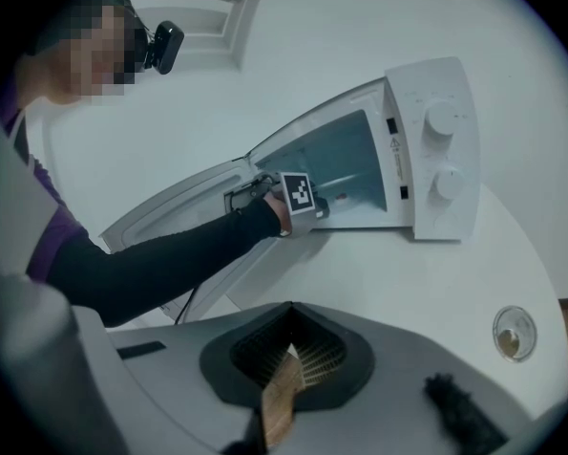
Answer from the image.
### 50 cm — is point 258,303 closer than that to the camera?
yes

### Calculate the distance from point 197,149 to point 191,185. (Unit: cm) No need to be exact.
33 cm

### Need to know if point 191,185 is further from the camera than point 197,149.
no

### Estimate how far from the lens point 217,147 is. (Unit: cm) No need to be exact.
52 cm

